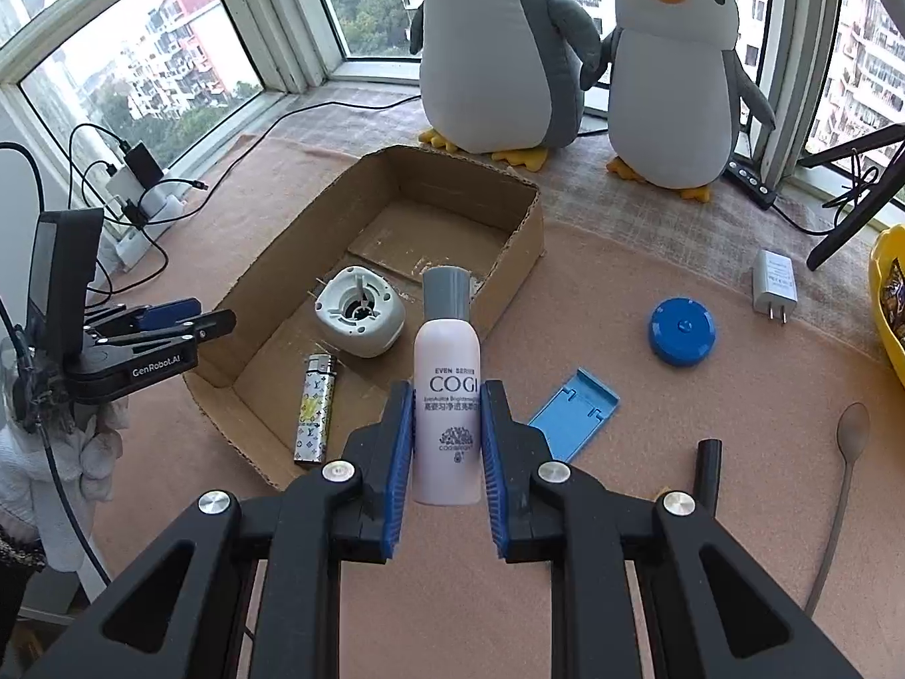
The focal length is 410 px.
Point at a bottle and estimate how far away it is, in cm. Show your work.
Position in the image: (447, 404)
Opposite edges: (414, 386), (479, 386)
Size in pixels = 479 - 414 = 65 px
True size ≈ 1.9 cm
Depth = focal length · true size / size in pixels = 410 · 1.9 / 65 = 12.0 cm
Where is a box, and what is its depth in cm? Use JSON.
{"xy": [511, 251], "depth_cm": 25.5}
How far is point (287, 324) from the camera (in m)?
0.329
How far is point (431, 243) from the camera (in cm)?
34.8
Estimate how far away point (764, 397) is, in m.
0.212
